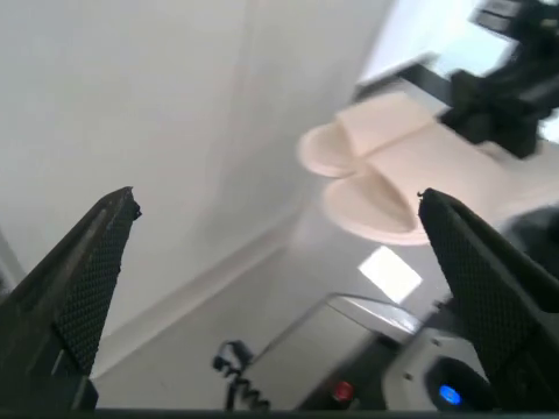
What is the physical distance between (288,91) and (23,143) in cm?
33.7

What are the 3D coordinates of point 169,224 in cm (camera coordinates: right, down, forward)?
(-14.9, 2.0, 50.3)

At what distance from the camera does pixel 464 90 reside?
370 millimetres

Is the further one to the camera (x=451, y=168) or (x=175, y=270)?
(x=175, y=270)

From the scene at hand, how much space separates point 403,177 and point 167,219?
0.979 feet

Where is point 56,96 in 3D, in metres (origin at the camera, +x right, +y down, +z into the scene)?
(-0.160, -0.082, 0.261)

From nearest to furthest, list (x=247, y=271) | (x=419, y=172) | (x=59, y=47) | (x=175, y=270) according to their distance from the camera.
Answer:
(x=59, y=47) < (x=419, y=172) < (x=175, y=270) < (x=247, y=271)

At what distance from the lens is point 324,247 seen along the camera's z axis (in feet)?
3.095

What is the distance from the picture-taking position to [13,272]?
0.336 m

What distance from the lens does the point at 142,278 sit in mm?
551

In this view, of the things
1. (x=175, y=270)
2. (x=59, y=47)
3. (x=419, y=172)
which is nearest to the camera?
(x=59, y=47)

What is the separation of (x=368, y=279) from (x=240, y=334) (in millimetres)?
339

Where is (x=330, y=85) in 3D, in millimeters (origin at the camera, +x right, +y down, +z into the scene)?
(76, -191, 596)

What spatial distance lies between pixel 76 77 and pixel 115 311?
0.401 m

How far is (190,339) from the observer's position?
726mm

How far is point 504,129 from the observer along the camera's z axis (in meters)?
0.366

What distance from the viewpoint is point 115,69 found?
285mm

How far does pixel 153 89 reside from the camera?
1.074 feet

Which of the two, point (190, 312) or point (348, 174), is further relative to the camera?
point (190, 312)

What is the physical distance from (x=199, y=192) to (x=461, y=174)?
1.032 ft

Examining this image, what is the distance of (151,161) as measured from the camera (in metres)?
0.390

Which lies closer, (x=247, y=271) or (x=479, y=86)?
(x=479, y=86)

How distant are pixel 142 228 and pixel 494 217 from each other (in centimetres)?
37.4
